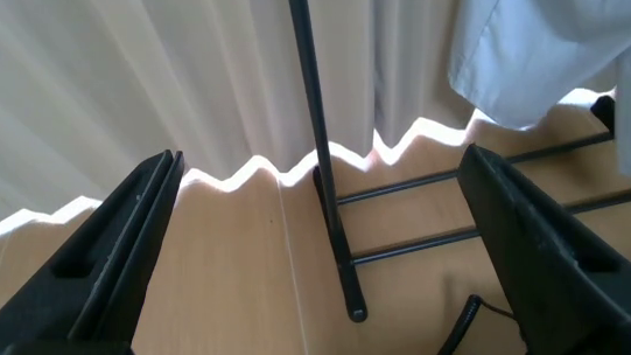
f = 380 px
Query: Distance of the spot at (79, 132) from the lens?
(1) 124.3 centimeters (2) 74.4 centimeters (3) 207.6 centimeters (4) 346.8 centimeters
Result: 2
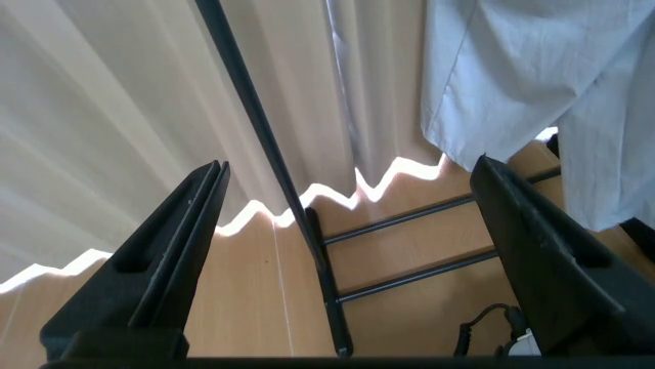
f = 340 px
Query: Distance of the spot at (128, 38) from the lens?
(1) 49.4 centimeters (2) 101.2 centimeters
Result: 1
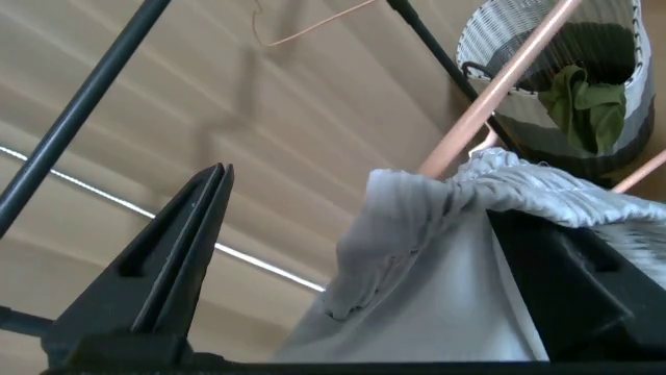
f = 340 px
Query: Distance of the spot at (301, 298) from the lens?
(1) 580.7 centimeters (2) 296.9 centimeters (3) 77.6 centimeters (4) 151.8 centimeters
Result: 3
